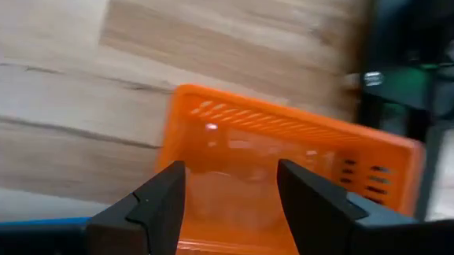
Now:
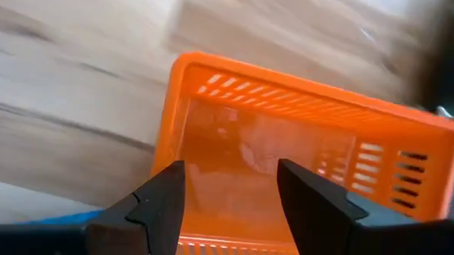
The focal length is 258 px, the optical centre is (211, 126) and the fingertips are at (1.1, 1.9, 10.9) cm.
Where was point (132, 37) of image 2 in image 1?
[66, 35]
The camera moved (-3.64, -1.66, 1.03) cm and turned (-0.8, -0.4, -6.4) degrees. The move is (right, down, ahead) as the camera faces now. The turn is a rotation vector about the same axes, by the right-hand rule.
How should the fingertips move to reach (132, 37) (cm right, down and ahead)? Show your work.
In image 1: (66, 35)
Lens distortion: small
Corrected for the turn = (66, 35) rotated by (0.8, 0.4, 6.4) degrees = (79, 16)
Disparity in x = 79 - 132 = -53 px
Pixels from centre = 79 - 211 = -132 px
Depth = (focal length × move right - pixels from centre × move ahead) / disparity = (258 × (-3.64) - (-132) × 1.03) / (-53) = (-939.12 - (-135.96)) / (-53) = -803.16 / (-53) = 15.2 cm
Right of the camera = (x - centre x) × depth / focal length = (132 - 211) × 15.2 / 258 = -4.7 cm
Down from the camera = (y - centre y) × depth / focal length = (37 - 126) × 15.2 / 258 = -5.2 cm
From the fingertips = (right, down, depth) - fingertips = (-4.7, -5.2, 15.2) - (1.1, 1.9, 10.9) = (-5.8, -7.1, 4.3) cm
Between the fingers? no
